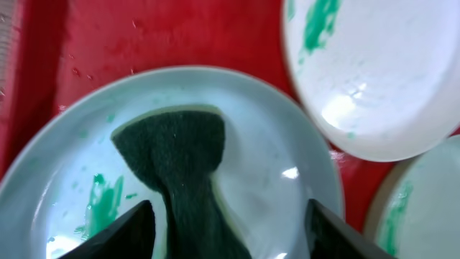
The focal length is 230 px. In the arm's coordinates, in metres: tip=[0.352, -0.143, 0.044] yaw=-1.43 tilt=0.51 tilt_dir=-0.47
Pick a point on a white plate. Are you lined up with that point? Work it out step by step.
White plate: at (277, 172)
Where the gripper would land: (216, 198)
Gap right in the picture ≈ 0.048 m
Gap up in the picture ≈ 0.004 m
Picture right, in the arm's axes = (cos(yaw), sin(yaw)) = (cos(-1.43), sin(-1.43)) = (0.140, -0.990)
Picture up, in the arm's axes = (-sin(yaw), cos(yaw)) = (0.990, 0.140)
Move = gap right × picture right + gap up × picture up = 0.048 × (0.140, -0.990) + 0.004 × (0.990, 0.140) = (0.011, -0.047) m
New position = tip + move = (0.352, -0.143) + (0.011, -0.047) = (0.363, -0.190) m
Distance to move = √(0.011² + (-0.047)²) = 0.048 m
Lined up (within 0.02 m)? 0.048 ≥ 0.02, so no
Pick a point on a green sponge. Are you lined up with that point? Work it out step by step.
Green sponge: at (168, 143)
Where the gripper would land: (216, 198)
Gap right in the picture ≈ -0.022 m
Gap up in the picture ≈ 0.027 m
Picture right, in the arm's axes = (cos(yaw), sin(yaw)) = (cos(-1.43), sin(-1.43)) = (0.140, -0.990)
Picture up, in the arm's axes = (-sin(yaw), cos(yaw)) = (0.990, 0.140)
Move = gap right × picture right + gap up × picture up = -0.022 × (0.140, -0.990) + 0.027 × (0.990, 0.140) = (0.024, 0.026) m
New position = tip + move = (0.352, -0.143) + (0.024, 0.026) = (0.376, -0.117) m
Distance to move = √(0.024² + 0.026²) = 0.035 m
Lined up (within 0.02 m)? 0.035 ≥ 0.02, so no
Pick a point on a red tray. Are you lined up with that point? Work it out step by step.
Red tray: at (88, 42)
Where the gripper would land: (216, 198)
Gap right in the picture ≈ -0.061 m
Gap up in the picture ≈ 0.076 m
Picture right, in the arm's axes = (cos(yaw), sin(yaw)) = (cos(-1.43), sin(-1.43)) = (0.140, -0.990)
Picture up, in the arm's axes = (-sin(yaw), cos(yaw)) = (0.990, 0.140)
Move = gap right × picture right + gap up × picture up = -0.061 × (0.140, -0.990) + 0.076 × (0.990, 0.140) = (0.067, 0.071) m
New position = tip + move = (0.352, -0.143) + (0.067, 0.071) = (0.419, -0.072) m
Distance to move = √(0.067² + 0.071²) = 0.098 m
Lined up (within 0.02 m)? 0.098 ≥ 0.02, so no
